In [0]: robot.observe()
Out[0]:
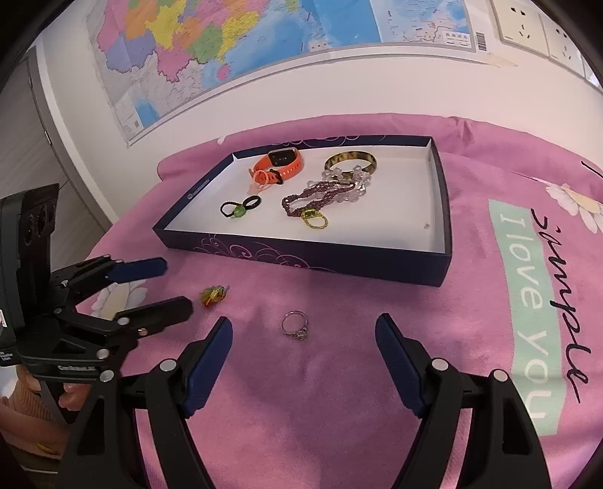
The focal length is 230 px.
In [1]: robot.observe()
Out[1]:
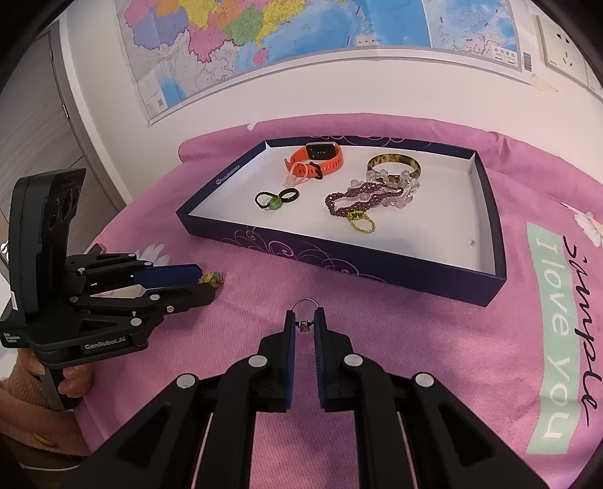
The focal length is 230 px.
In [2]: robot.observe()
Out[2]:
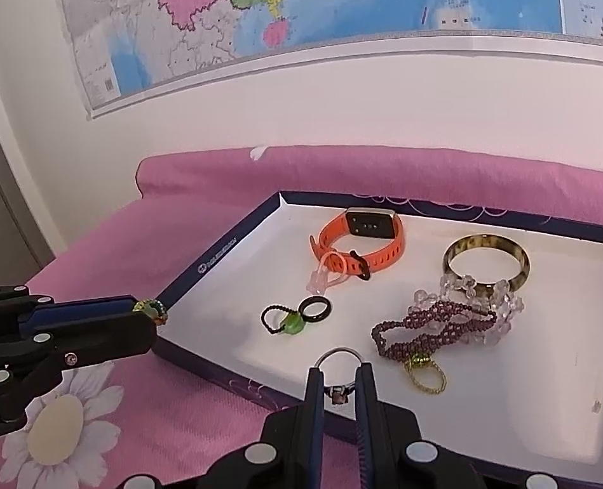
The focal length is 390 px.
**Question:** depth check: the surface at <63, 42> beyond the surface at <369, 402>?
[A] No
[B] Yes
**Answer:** B

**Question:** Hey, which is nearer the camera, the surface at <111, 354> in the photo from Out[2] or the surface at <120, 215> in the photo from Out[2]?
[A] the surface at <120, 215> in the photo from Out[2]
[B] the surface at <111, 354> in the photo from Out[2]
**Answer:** B

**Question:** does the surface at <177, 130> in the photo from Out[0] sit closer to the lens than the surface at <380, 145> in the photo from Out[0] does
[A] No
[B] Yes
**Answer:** A

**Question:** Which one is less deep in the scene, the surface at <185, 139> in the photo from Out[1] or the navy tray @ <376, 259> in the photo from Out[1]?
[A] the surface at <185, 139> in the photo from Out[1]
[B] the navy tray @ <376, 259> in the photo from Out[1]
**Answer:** B

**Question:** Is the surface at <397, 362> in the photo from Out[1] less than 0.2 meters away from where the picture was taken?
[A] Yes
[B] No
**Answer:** A

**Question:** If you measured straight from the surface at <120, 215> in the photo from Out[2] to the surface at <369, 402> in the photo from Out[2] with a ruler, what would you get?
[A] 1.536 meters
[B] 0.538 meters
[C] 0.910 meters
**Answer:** B

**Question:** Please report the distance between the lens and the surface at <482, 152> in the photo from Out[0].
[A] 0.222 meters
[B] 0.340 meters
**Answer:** A

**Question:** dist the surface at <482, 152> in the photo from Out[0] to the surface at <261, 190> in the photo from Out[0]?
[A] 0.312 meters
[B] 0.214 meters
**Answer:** A

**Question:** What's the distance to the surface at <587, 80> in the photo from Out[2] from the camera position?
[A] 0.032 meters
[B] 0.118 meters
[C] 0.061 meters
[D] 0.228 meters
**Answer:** D

